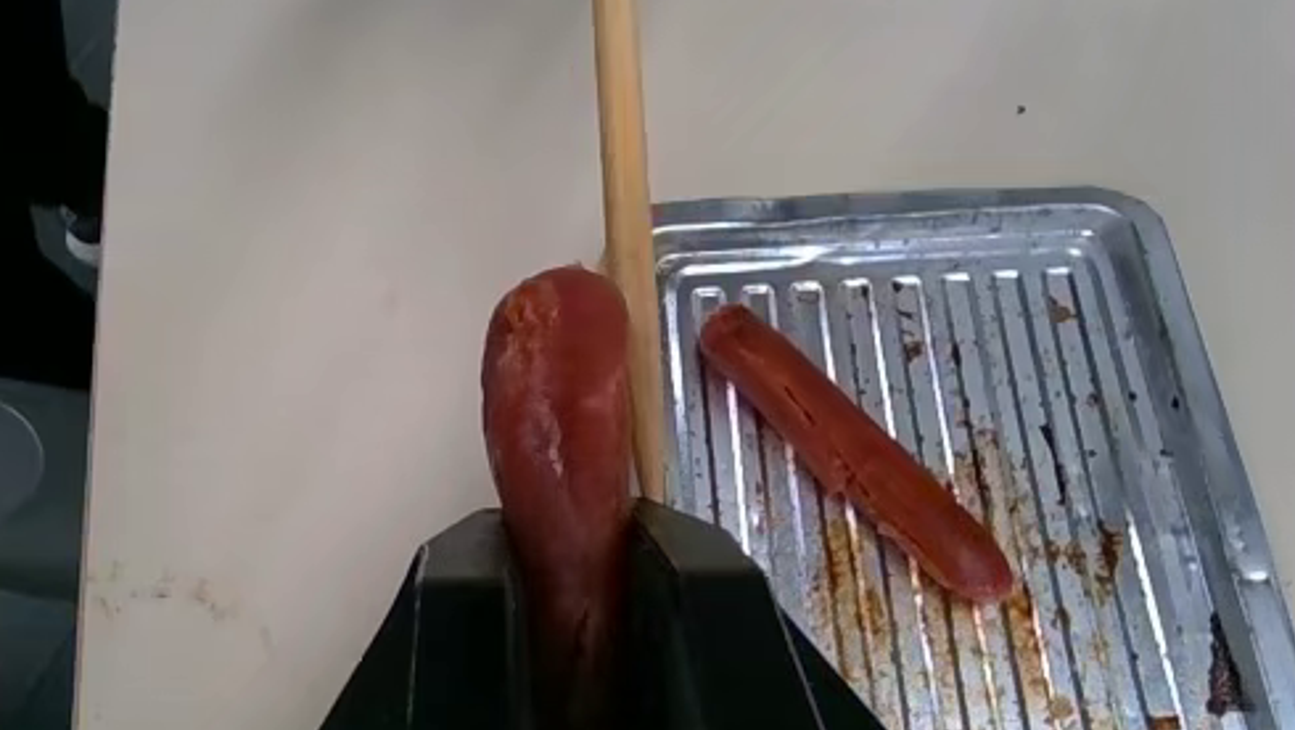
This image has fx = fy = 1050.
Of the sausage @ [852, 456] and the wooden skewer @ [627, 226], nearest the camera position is the wooden skewer.
